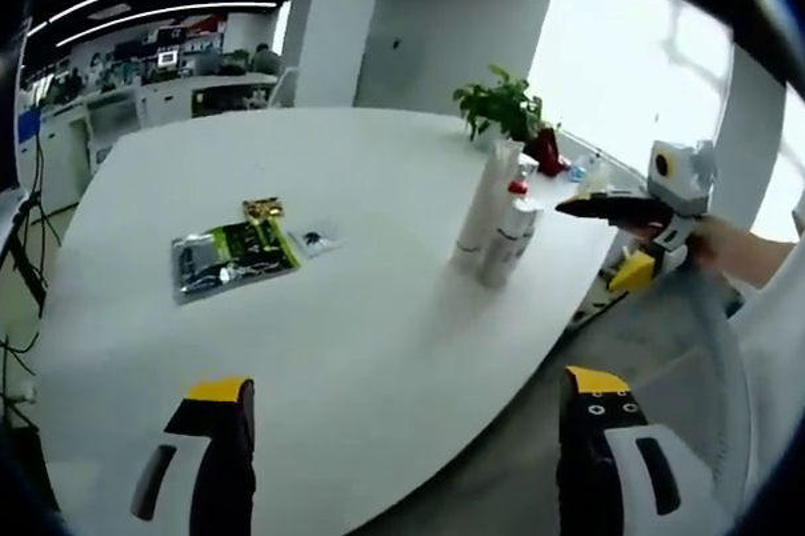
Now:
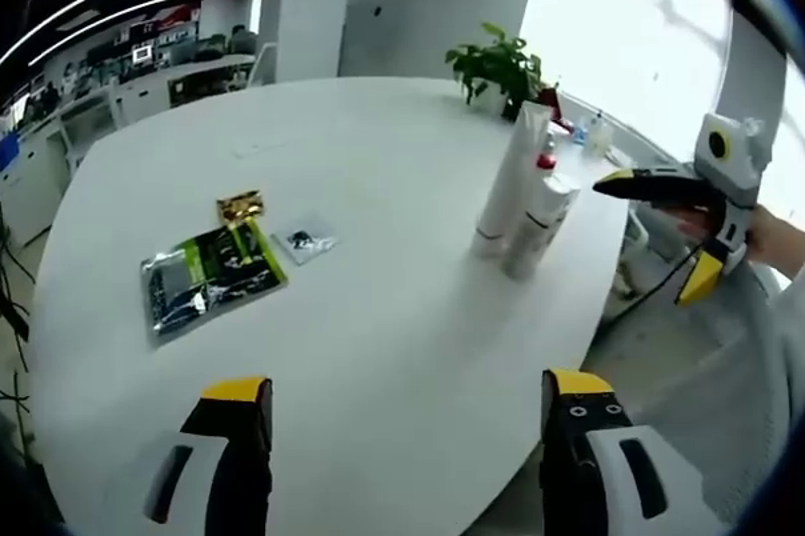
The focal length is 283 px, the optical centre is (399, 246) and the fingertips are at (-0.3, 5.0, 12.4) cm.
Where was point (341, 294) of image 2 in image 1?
[342, 282]
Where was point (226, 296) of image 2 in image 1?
[247, 273]
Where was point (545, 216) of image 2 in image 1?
[514, 232]
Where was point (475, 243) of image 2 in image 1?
[455, 254]
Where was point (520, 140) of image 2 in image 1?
[492, 168]
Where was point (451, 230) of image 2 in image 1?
[437, 244]
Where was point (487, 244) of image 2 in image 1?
[465, 255]
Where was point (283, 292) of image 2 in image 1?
[295, 275]
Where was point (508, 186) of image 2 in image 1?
[483, 206]
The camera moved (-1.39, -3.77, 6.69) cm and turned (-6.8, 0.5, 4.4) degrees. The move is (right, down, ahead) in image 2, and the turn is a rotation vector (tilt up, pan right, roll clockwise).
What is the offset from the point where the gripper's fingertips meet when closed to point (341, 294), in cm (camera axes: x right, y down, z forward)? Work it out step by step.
In image 1: (342, 282)
Lens distortion: small
Without the rotation = (342, 282) rotated by (6.8, -0.5, -4.4) degrees = (342, 253)
Parallax in y = 253 - 294 = -41 px
Pixels from centre = 253 - 246 = 7 px
Depth = (focal length * move down - pixels from centre * move ahead) / parallax = (283 * (-3.77) - 7 * 6.69) / (-41) = (-1066.91 - 46.83) / (-41) = -1113.74 / (-41) = 27.2 cm
Right of the camera = (x - centre x) * depth / focal length = (341 - 399) * 27.2 / 283 = -5.6 cm
Down from the camera = (y - centre y) * depth / focal length = (294 - 246) * 27.2 / 283 = 4.6 cm
Offset = (right, down, depth) - fingertips = (-5.6, 4.6, 27.2) - (-0.3, 5.0, 12.4) = (-5.3, -0.4, 14.8) cm
Between the fingers? no
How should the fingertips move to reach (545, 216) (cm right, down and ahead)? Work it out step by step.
In image 1: (514, 232)
Lens distortion: too large to triangulate
Estimated depth ≈ 25.4 cm
Right of the camera ≈ 14.6 cm
Down from the camera ≈ -2.9 cm
Offset = (right, down, depth) - fingertips = (14.6, -2.9, 25.4) - (-0.3, 5.0, 12.4) = (14.9, -7.9, 13.0) cm
Between the fingers? no
